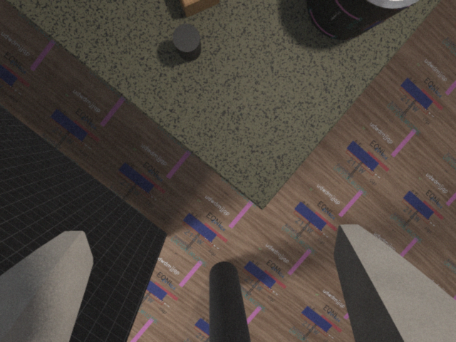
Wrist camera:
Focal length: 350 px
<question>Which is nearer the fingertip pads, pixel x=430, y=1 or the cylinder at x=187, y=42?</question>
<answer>cylinder at x=187, y=42</answer>
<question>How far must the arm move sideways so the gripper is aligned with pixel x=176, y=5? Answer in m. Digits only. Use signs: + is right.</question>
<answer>-0.046</answer>
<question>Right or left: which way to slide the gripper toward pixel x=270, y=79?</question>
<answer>right</answer>
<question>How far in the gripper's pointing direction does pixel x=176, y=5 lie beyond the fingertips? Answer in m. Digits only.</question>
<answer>0.283</answer>
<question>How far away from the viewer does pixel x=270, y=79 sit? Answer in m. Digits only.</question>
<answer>0.368</answer>
